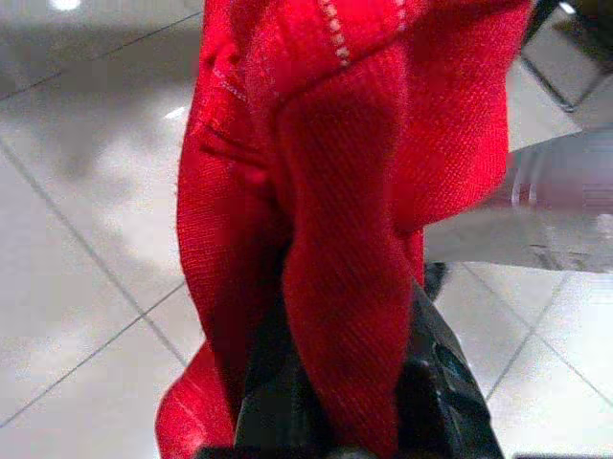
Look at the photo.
Query: Which is closer to the camera if you compare the point at column 460, row 396 and the point at column 236, row 282?
Result: the point at column 460, row 396
Query: depth check: the point at column 190, row 215 beyond the point at column 116, row 382? True or false?
Result: false
Query: How far from the camera would you say the point at column 198, row 299 is?
Result: 0.082 m
Query: For this image, determine the depth of the point at column 242, row 183.
Result: 0.080 m
Query: From the camera's point of view, is the point at column 539, row 158 more than 0.19 m away? True or false?
Result: true
Query: Judging from the image, how far is the point at column 236, row 282 from the point at column 198, row 299?
Result: 0.009 m
